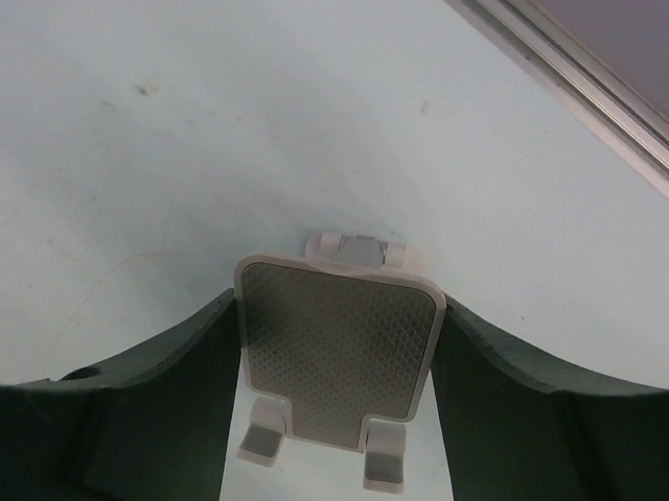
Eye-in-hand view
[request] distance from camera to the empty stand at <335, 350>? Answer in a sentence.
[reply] The camera is 13.4cm from the empty stand at <335, 350>.
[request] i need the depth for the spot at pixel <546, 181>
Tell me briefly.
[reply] Close to 25.6cm.
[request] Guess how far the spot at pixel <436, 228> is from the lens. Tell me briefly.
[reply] Roughly 25.2cm.
